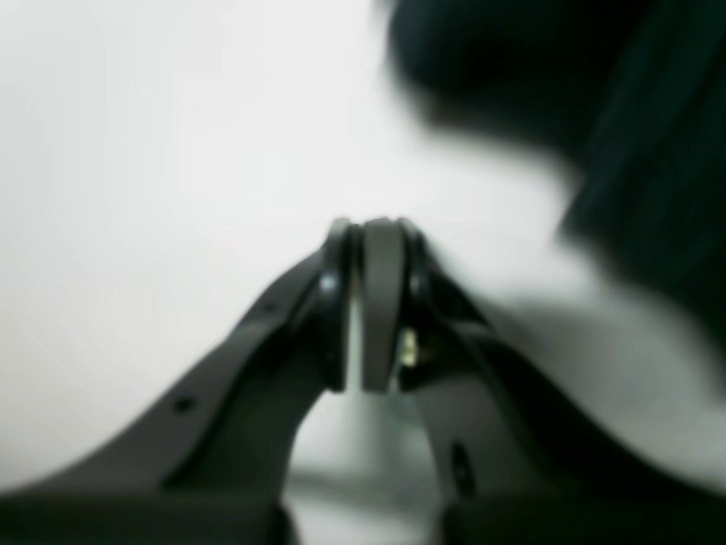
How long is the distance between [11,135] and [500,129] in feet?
0.475

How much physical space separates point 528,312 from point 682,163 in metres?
0.059

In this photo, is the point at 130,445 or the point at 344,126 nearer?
the point at 130,445

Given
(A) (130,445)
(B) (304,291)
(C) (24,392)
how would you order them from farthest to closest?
(C) (24,392) > (B) (304,291) > (A) (130,445)

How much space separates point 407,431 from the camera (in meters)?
0.157

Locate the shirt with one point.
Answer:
(693, 166)

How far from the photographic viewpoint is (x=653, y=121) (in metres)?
0.106

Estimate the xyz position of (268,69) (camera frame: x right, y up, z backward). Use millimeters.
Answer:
(-26, 55, -112)

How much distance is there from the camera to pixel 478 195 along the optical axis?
121mm

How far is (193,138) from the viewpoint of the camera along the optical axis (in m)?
0.122

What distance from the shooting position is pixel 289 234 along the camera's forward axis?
0.134 meters

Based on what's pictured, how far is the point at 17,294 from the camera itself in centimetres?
15.1

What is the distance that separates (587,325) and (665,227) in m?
0.038

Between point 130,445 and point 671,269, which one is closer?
point 130,445

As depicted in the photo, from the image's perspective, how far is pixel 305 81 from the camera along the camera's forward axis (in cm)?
11.2

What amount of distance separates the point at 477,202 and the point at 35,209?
14.3 centimetres

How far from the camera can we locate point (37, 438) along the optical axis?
0.188 meters

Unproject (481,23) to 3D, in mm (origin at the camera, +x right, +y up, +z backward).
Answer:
(29, 61, -100)
